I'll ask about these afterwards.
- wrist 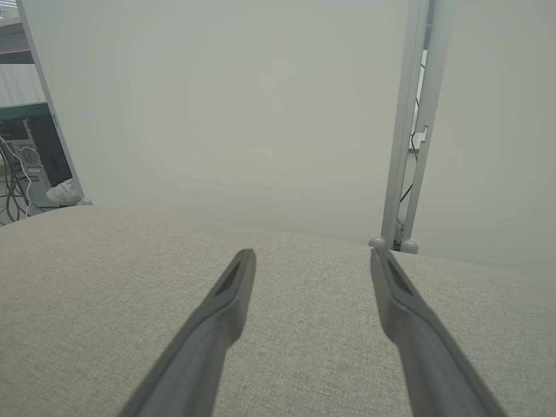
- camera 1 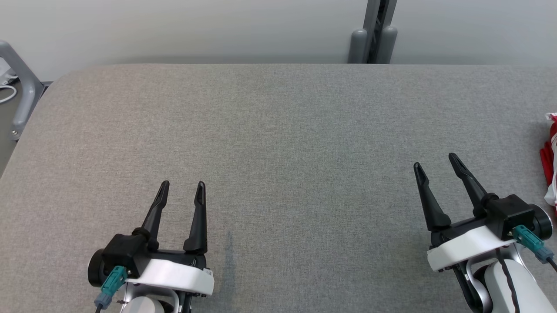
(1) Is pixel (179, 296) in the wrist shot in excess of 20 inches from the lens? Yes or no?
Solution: no
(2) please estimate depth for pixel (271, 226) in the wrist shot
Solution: 30.1 inches
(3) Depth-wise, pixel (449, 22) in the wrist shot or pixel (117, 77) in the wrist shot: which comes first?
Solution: pixel (449, 22) in the wrist shot
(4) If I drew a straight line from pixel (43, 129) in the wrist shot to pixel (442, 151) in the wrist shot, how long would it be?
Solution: 58.1 inches
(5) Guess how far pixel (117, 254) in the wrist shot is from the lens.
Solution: 14.9 inches
